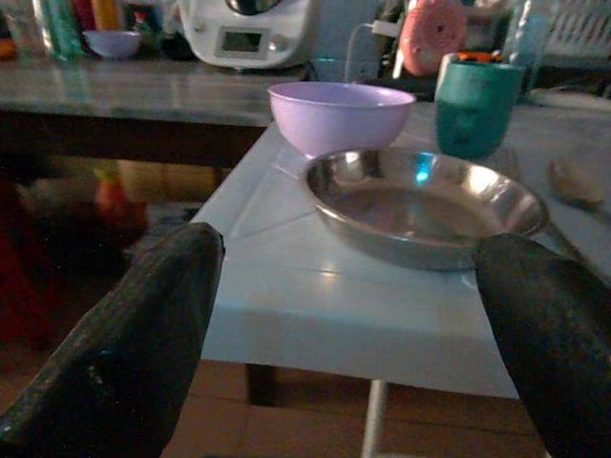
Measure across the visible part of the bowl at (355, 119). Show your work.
Physical size ≈ 12.3 cm
Edge pixels: (275, 119), (406, 119)
Apparent size = 406 − 275 = 131 px
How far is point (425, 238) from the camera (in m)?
0.240
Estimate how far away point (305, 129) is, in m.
0.349
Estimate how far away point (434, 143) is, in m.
0.441
